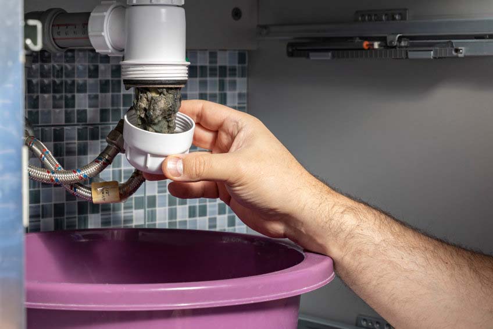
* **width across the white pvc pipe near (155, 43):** 51mm
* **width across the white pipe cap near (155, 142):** 62mm
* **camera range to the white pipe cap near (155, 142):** 952mm
